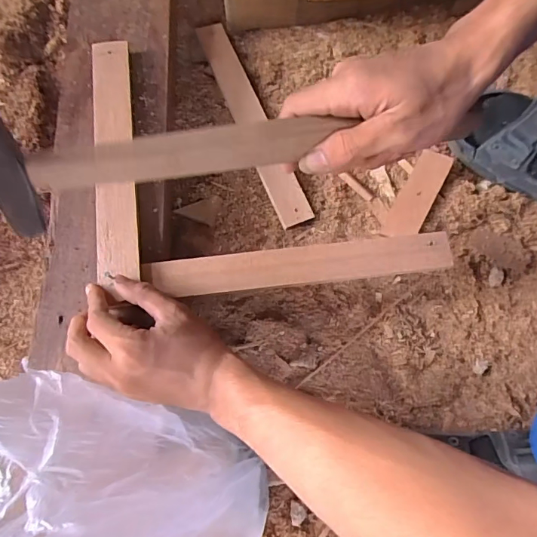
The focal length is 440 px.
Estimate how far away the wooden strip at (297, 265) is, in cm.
41.6
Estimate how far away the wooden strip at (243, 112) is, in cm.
52.8
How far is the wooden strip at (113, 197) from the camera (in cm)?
43.9
